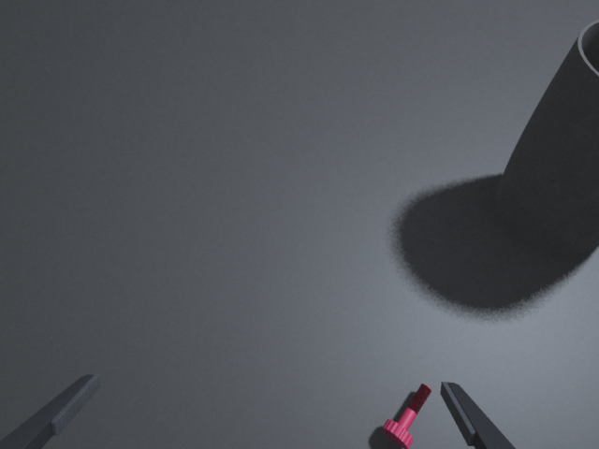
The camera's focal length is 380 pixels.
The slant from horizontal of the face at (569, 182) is 87°.
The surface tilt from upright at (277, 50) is 90°.
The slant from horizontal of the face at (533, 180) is 86°.
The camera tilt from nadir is 35°.
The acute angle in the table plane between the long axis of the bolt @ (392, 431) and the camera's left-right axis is 50°.
